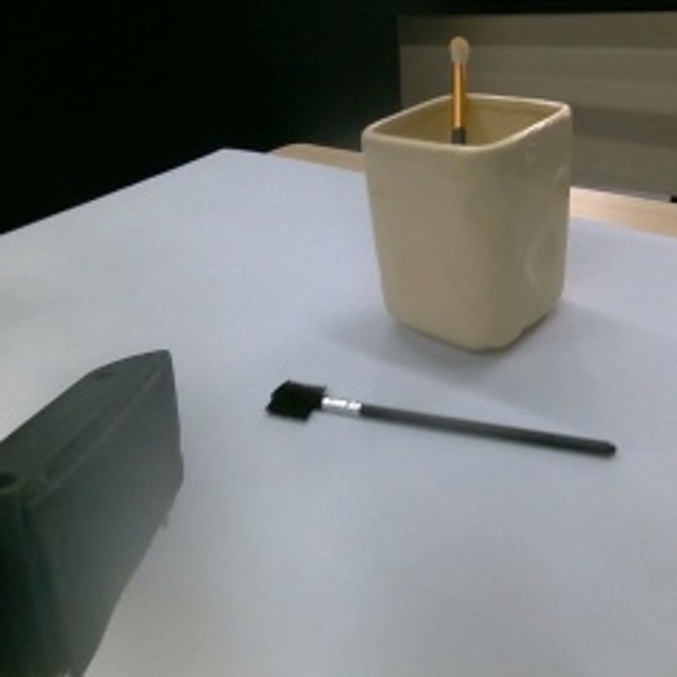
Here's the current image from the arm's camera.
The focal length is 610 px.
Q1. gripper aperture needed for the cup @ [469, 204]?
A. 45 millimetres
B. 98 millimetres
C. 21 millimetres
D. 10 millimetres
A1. B

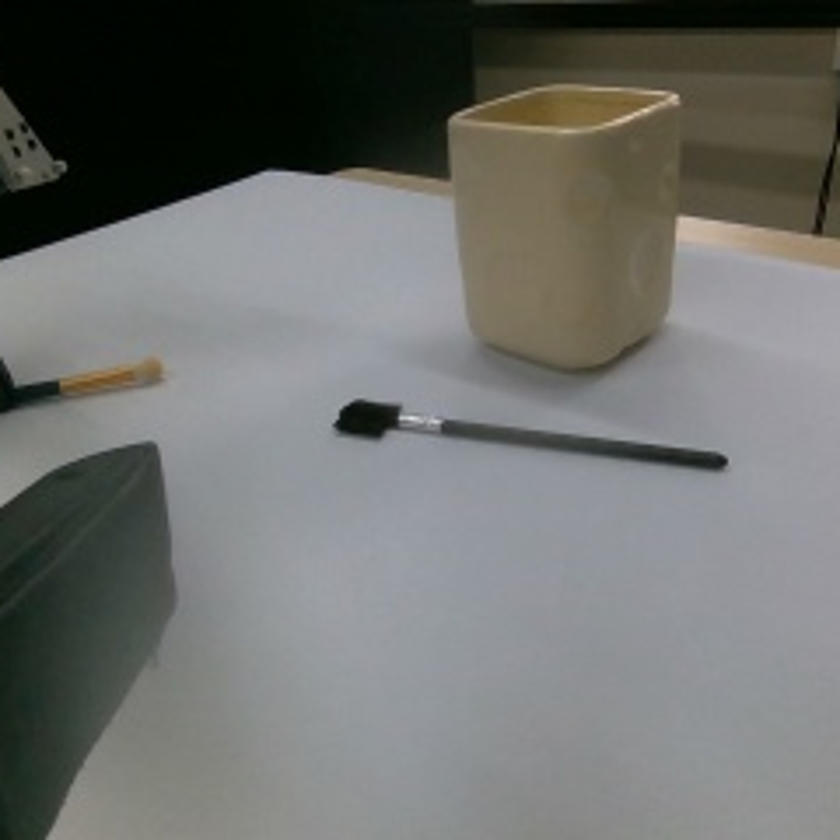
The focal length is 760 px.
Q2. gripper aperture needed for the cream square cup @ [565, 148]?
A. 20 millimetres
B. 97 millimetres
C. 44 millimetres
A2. B

